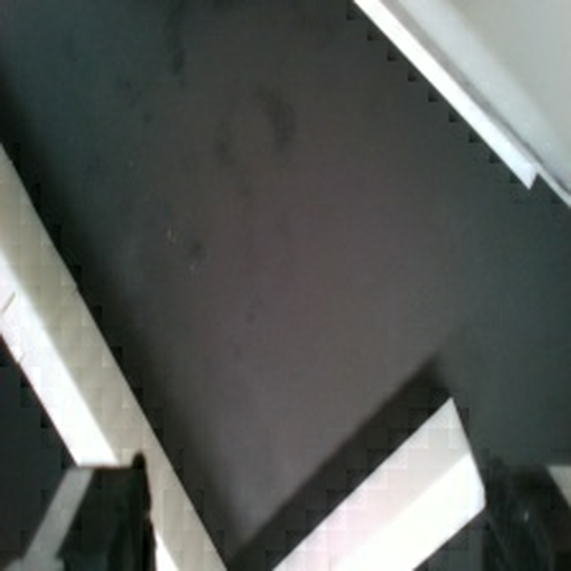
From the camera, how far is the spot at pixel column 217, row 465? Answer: 24.5 cm.
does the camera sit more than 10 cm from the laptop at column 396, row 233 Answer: No laptop in view, so I can't say.
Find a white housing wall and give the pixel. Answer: column 383, row 498
